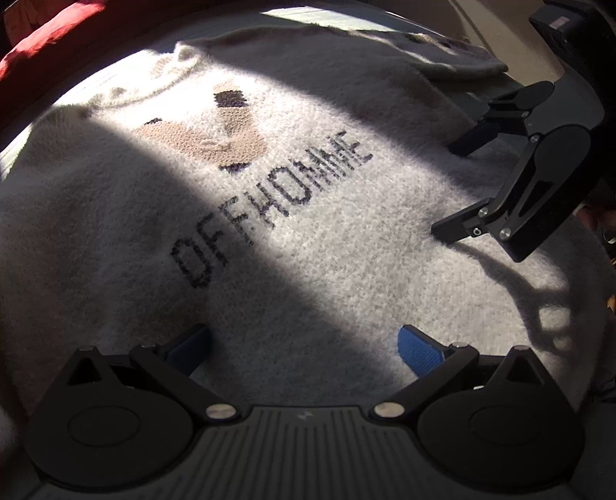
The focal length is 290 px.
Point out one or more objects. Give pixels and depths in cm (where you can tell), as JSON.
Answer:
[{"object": "wall", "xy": [496, 23]}, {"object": "red duvet", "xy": [42, 50]}, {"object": "cream knitted sweater", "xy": [308, 230], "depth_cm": 16.5}]

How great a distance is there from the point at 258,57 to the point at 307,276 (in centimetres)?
26.4

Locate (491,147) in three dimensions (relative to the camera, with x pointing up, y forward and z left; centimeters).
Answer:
(10.4, 21.3, -17.4)

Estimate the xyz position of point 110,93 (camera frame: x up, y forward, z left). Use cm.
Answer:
(18.9, 22.9, 22.3)

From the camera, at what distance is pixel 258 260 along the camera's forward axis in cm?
15.5

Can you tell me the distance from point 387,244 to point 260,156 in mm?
104

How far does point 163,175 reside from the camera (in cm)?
17.8

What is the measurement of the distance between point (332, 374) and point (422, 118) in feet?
0.736

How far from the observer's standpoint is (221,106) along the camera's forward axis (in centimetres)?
21.4

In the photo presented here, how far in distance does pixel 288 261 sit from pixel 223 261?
36mm

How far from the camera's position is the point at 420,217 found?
17.4 cm

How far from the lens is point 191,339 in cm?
11.3

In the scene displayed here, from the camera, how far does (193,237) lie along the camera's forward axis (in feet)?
0.520

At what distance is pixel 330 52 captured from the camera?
0.269 m

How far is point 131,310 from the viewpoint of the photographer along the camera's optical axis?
13.5 cm

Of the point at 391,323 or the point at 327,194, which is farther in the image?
the point at 327,194

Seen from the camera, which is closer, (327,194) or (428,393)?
(428,393)

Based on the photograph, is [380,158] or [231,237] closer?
[231,237]
